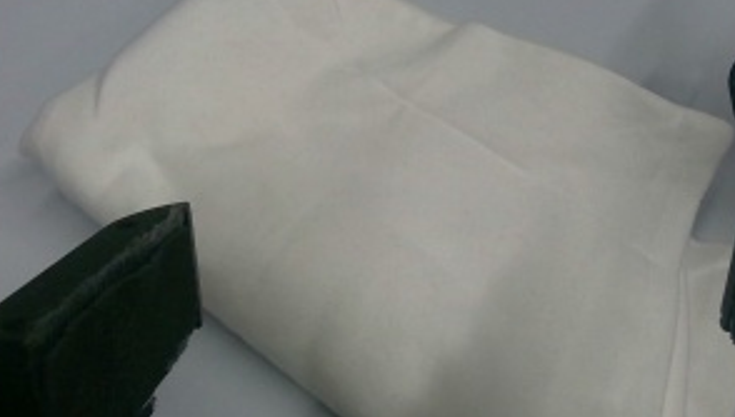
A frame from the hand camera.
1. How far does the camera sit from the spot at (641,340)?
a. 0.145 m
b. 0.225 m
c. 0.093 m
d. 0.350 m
a
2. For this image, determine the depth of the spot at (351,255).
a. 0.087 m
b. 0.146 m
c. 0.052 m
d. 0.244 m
b
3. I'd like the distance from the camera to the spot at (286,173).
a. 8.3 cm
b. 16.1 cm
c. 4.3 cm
b
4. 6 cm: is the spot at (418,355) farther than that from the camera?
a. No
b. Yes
b
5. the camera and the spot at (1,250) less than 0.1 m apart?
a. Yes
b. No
b
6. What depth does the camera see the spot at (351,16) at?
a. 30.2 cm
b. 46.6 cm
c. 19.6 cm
c
